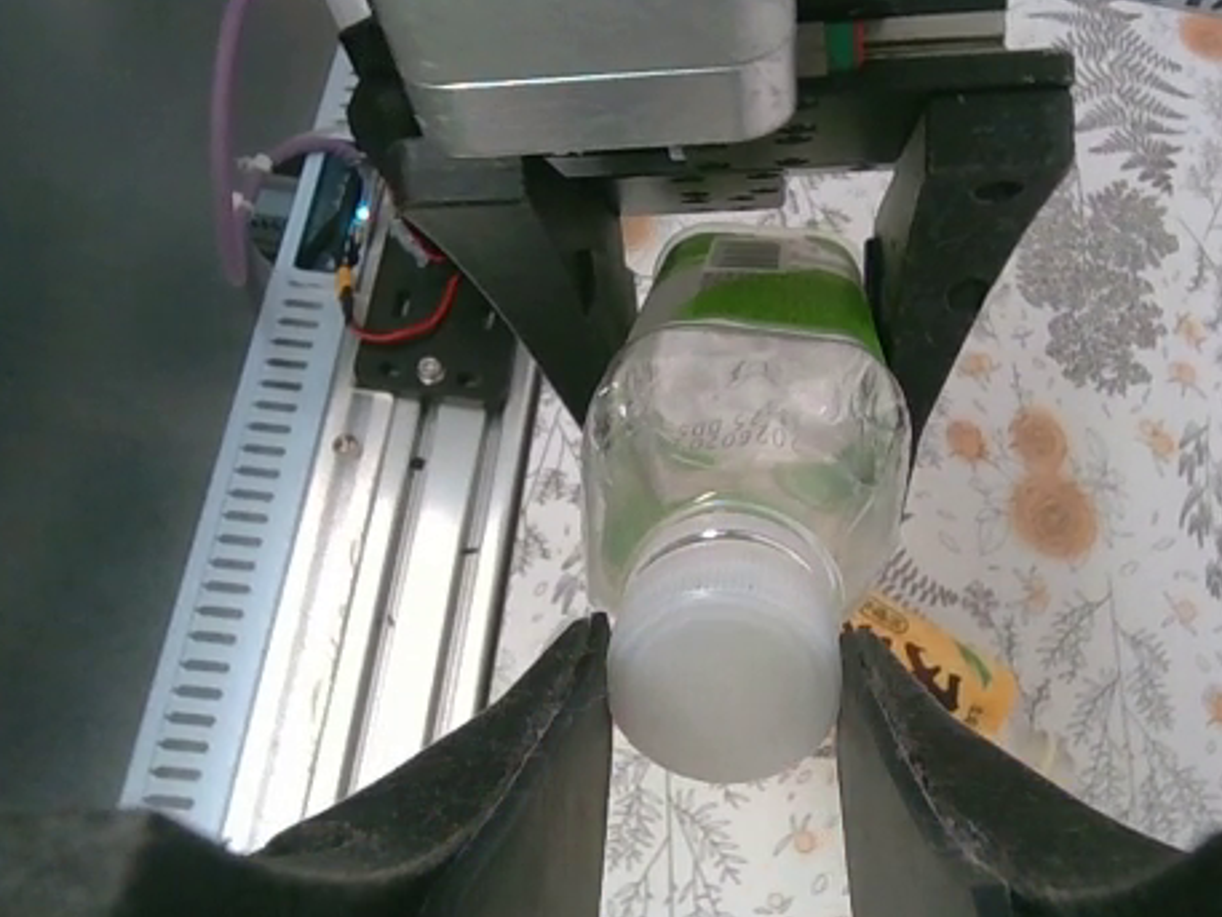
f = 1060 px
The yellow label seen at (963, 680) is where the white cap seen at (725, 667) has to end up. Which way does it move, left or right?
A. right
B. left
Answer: A
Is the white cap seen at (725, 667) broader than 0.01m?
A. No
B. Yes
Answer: B
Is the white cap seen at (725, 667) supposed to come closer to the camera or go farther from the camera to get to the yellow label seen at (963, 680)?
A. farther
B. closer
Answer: A
